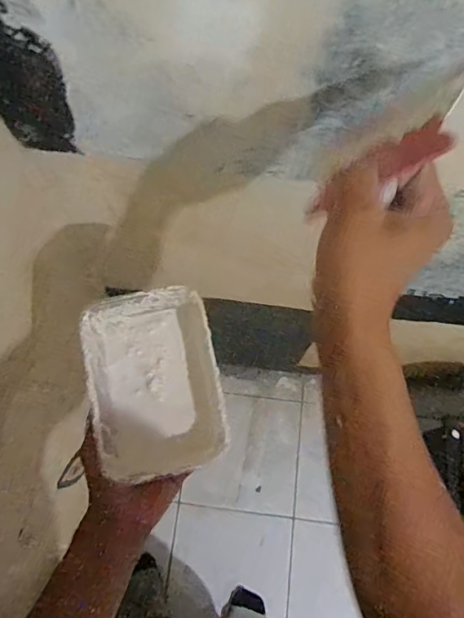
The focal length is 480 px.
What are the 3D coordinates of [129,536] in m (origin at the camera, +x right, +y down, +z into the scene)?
(-0.094, 0.208, 0.436)

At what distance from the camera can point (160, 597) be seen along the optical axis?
1.145 metres

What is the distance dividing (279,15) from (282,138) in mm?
135

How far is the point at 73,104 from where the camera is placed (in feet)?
1.456

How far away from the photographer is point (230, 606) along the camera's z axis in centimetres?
114.0

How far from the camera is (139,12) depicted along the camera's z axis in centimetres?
34.5

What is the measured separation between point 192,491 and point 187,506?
0.039 metres

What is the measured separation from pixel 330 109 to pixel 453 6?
0.119 meters

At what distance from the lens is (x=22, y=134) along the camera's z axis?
0.479 meters

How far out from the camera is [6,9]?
13.94 inches

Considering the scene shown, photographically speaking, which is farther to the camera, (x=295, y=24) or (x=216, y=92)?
(x=216, y=92)

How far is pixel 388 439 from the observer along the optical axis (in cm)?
30.3

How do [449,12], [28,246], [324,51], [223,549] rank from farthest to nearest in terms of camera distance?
[223,549]
[28,246]
[324,51]
[449,12]

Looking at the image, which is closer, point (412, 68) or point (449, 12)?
point (449, 12)

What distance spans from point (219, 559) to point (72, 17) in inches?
46.64

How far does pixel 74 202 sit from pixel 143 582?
972mm

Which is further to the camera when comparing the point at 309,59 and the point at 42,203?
the point at 42,203

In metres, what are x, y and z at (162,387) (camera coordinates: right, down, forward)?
(-0.069, 0.078, 0.474)

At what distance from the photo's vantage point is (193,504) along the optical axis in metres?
1.230

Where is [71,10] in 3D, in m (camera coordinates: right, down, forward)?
(-0.117, -0.217, 0.345)

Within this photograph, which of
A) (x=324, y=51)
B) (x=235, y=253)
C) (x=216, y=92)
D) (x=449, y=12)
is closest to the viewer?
(x=449, y=12)

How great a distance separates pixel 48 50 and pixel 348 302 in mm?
317

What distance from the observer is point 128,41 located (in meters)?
0.369
